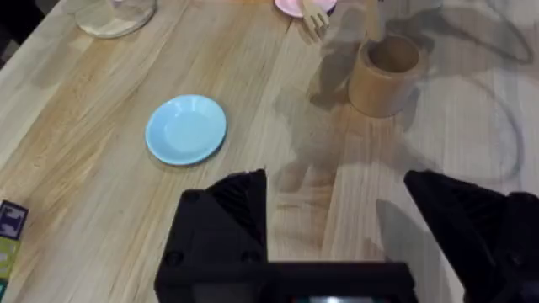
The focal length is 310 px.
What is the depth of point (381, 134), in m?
0.298
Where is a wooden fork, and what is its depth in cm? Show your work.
Pixel: (315, 16)
Edges: (304, 20), (327, 17)
Span in pixels = √((327 - 304)² + (20 - 17)²) = 23 px
True span ≈ 2.6 cm
Depth = focal length × true span / span in pixels = 310 × 2.6 / 23 = 35.0 cm
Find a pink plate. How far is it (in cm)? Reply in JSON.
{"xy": [290, 12], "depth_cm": 36.6}
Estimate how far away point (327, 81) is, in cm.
33.1
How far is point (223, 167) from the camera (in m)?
0.292
